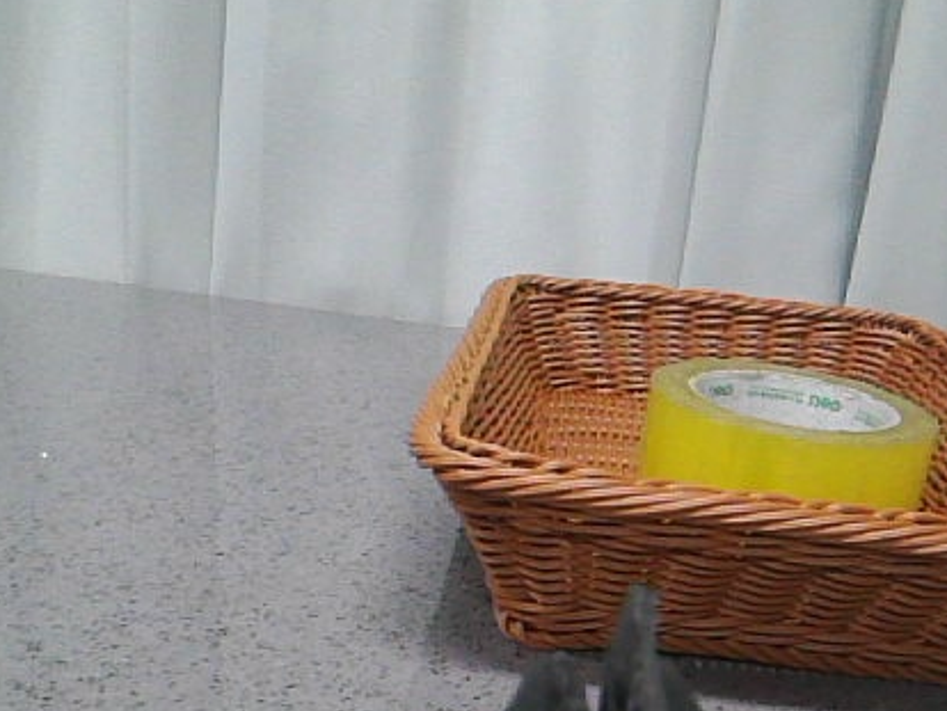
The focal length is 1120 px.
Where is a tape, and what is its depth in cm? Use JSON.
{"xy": [755, 426], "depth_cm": 38.7}
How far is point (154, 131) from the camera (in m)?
0.731
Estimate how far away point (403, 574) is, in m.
0.389
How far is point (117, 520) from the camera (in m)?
0.405
